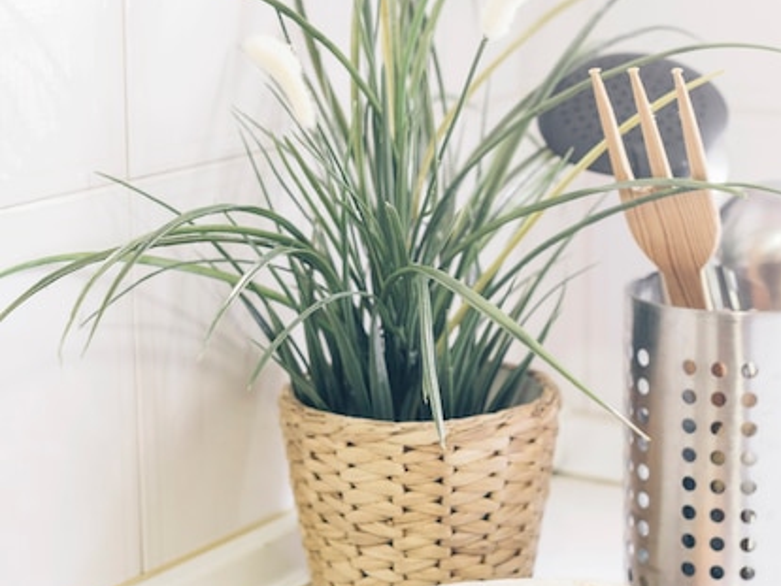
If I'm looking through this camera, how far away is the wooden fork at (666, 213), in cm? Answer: 138.4 cm
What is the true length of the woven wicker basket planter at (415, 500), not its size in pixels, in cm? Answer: 12.6 cm
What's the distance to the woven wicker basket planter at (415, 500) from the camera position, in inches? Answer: 54.3 in
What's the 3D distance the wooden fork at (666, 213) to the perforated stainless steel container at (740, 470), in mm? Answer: 131 mm
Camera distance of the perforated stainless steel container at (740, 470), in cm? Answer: 138.6 cm
